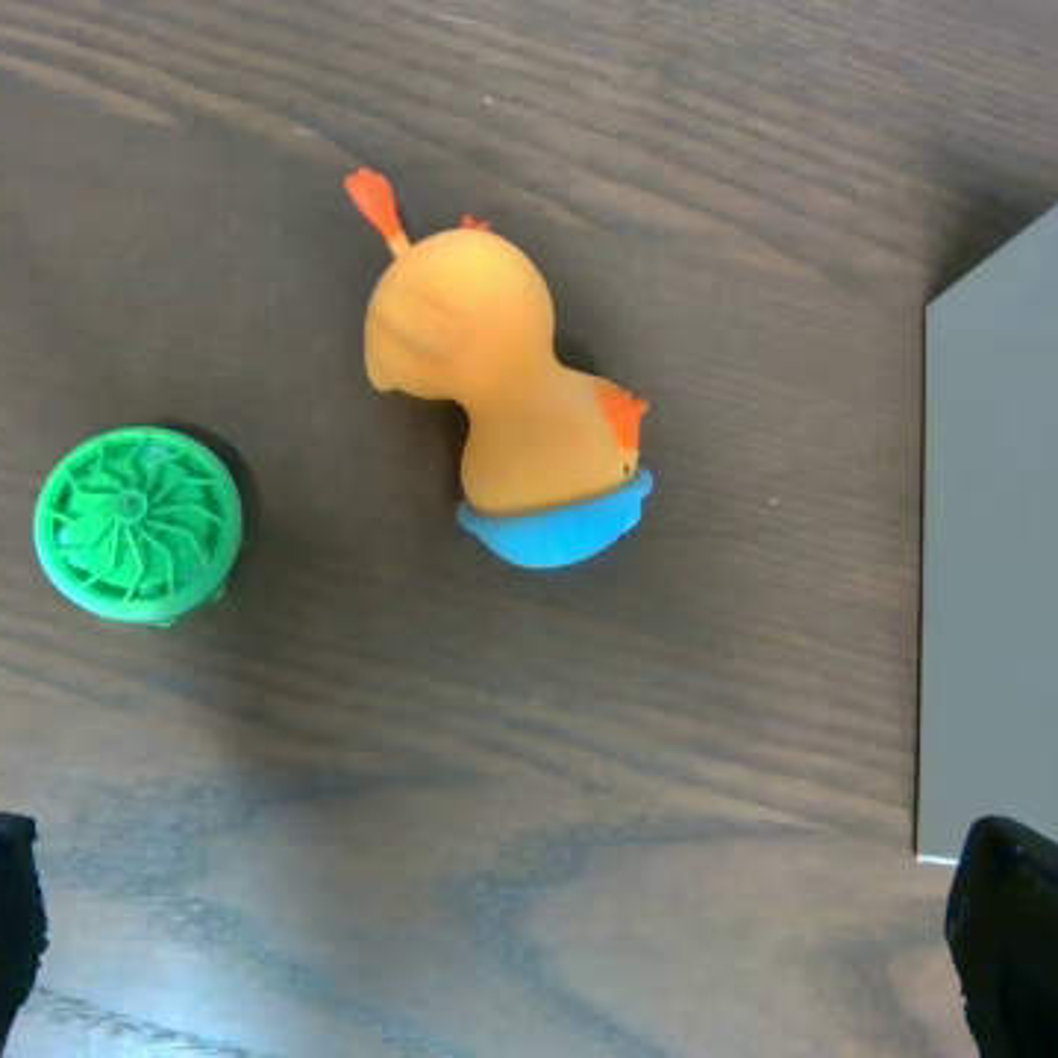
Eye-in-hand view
(1) To centre the green round toy at (139,498) in the shot, which way should the camera pan, left or right?
Solution: left
(2) Suppose the image is mirrored top-to-bottom; is the orange duck toy at (459,318) then positioned higher in it than the green round toy at (139,498)?
Solution: no
(3) If the arm adds an item to the left end of the row formed by the orange duck toy at (459,318) and the green round toy at (139,498), which one does it go next to, the orange duck toy at (459,318) or the green round toy at (139,498)?
Solution: the green round toy
